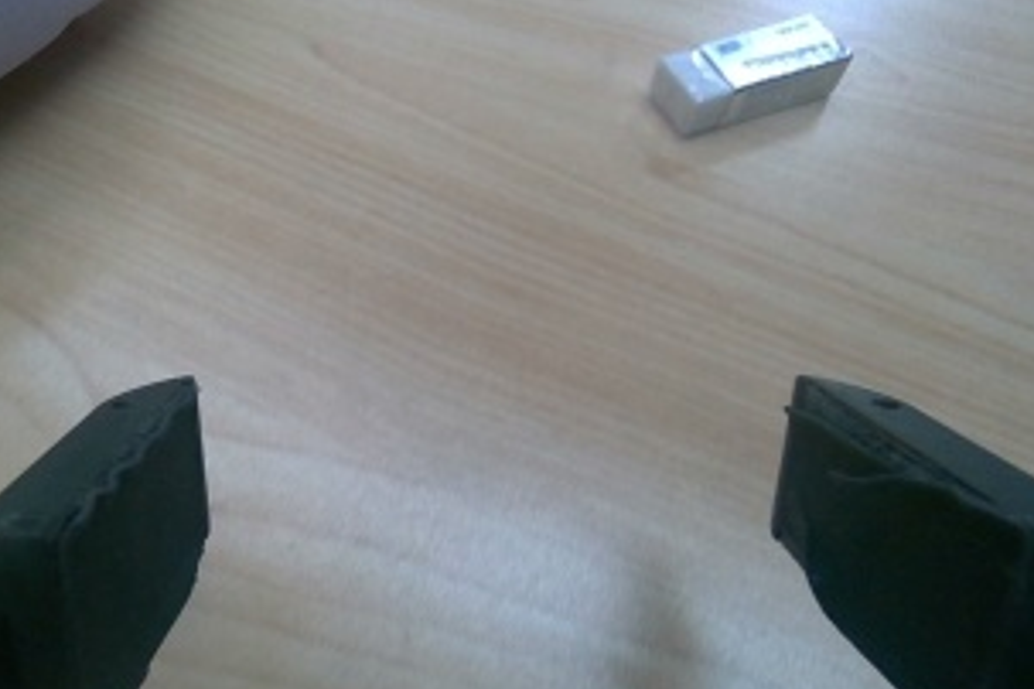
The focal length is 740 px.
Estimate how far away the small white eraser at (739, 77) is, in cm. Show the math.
Actual size ≈ 4.6 cm
Opposite edges: (651, 103), (845, 48)
Size in the image = sqrt((845 - 651)^2 + (103 - 48)^2) = 202 px
Distance = focal length * actual size / size in the image = 740 * 4.6 / 202 = 16.9 cm
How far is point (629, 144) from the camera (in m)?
0.17
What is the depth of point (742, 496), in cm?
13.2
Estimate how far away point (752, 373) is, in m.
0.14
